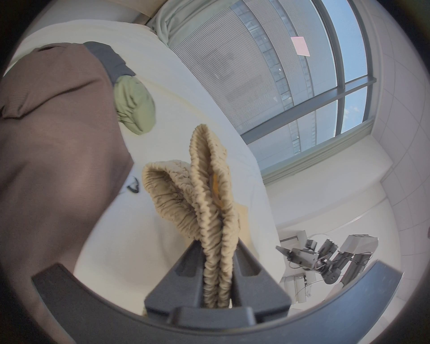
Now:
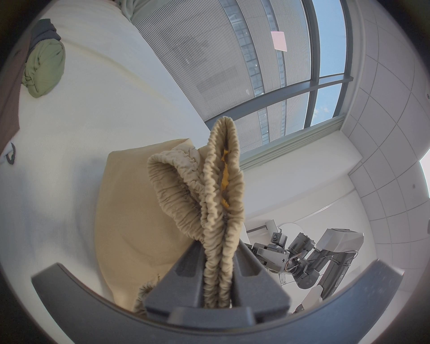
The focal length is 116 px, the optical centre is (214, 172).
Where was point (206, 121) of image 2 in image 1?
[242, 134]
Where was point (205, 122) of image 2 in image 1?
[241, 135]
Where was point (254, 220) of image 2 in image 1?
[286, 230]
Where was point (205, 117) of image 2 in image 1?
[240, 130]
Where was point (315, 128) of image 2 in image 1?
[346, 135]
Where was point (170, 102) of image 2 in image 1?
[218, 126]
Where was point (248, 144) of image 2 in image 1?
[280, 155]
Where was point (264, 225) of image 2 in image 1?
[295, 235]
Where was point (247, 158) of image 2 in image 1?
[279, 168]
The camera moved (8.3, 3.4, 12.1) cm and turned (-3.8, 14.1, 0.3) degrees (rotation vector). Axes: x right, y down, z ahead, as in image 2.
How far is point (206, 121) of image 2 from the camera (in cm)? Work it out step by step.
Same point in image 1: (242, 134)
Lens distortion: small
Without the rotation = (242, 134) rotated by (3.8, -14.1, -0.3) degrees = (213, 126)
Shift in x = 213 - 206 = 7 px, too small to triangulate
Depth ≈ 141.1 cm
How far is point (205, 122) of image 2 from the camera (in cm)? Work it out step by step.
Same point in image 1: (241, 135)
Lens distortion: small
Without the rotation = (241, 135) rotated by (3.8, -14.1, -0.3) degrees = (212, 127)
Shift in x = 212 - 205 = 7 px, too small to triangulate
Depth ≈ 141.0 cm
